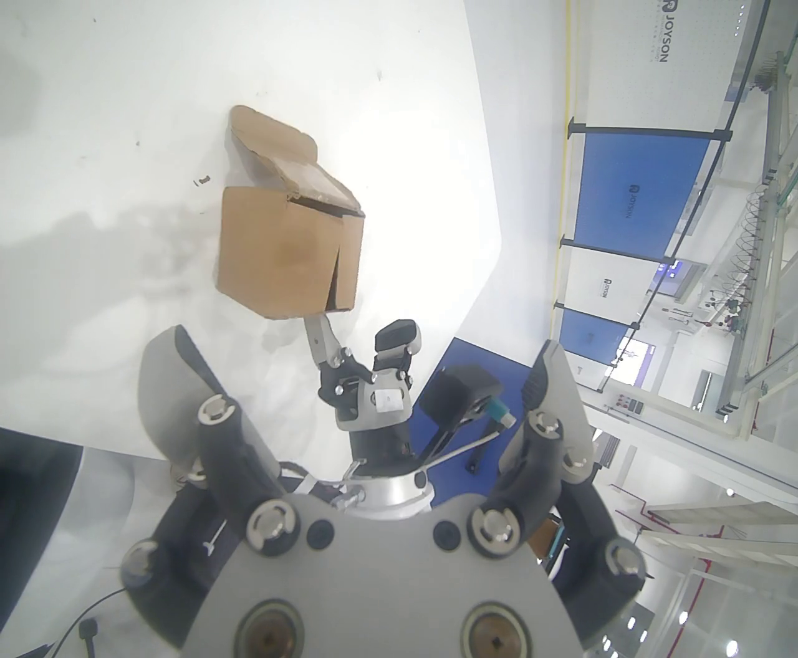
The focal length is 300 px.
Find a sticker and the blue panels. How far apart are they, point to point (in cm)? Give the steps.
Sticker: pixel (387, 399), depth ≈ 27.2 cm
Blue panels: pixel (624, 185), depth ≈ 270.0 cm
Offset across the image ≈ 265.5 cm
Depth offset = 270.0 − 27.2 = 242.8 cm
Total distance = √(offset across the image² + depth offset²) = √(265.5² + 242.8²) = 359.8 cm
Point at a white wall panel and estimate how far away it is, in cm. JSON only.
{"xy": [661, 37], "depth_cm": 173.4}
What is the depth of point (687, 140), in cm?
209.5
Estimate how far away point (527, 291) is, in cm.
343.7
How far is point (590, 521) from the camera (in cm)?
7.2
